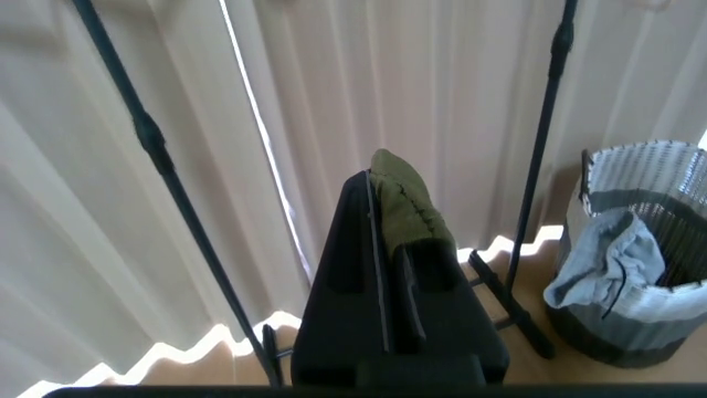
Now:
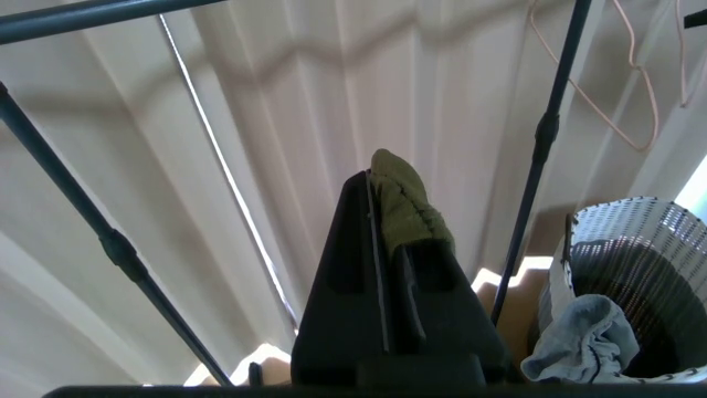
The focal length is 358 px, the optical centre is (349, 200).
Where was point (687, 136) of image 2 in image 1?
[700, 87]
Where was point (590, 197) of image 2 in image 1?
hidden
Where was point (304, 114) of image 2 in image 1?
[324, 37]
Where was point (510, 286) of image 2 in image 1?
[525, 254]
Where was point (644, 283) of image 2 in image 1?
[663, 234]
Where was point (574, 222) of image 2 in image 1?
[590, 163]
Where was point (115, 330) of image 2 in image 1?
[129, 275]
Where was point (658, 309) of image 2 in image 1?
[679, 258]
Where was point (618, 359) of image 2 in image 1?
[643, 274]
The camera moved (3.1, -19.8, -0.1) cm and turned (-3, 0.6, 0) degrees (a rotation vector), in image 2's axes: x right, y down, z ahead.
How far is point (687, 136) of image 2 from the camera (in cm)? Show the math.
In image 1: (700, 87)
Lens distortion: small
Without the rotation = (700, 87) rotated by (3, -0.6, 0) degrees = (699, 67)
Shift in y = 67 - 136 = -69 px
Pixels from centre = 67 - 200 = -133 px
Depth = (focal length × move down - pixels from centre × move ahead) / shift = (358 × (-19.8) - (-133) × (-0.1)) / (-69) = (-7088.4 - 13.3) / (-69) = -7101.7 / (-69) = 102.9 cm
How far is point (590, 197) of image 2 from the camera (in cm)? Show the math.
In image 1: hidden, so can't triangulate
Estimated depth ≈ 109.9 cm
